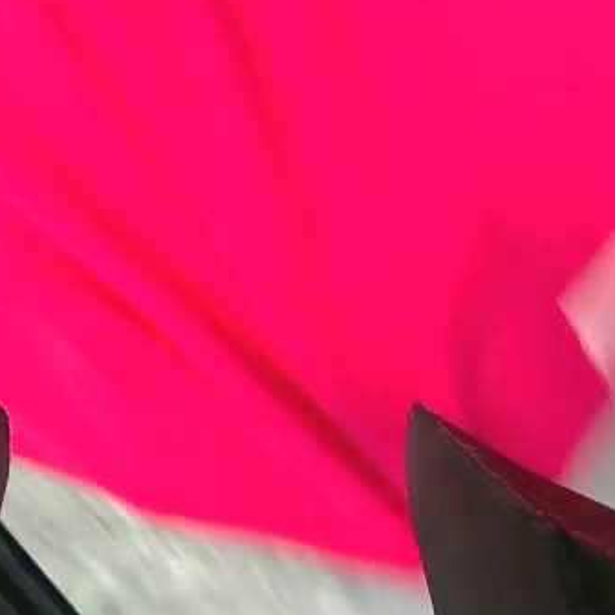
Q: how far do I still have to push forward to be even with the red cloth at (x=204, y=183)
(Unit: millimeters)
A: 98
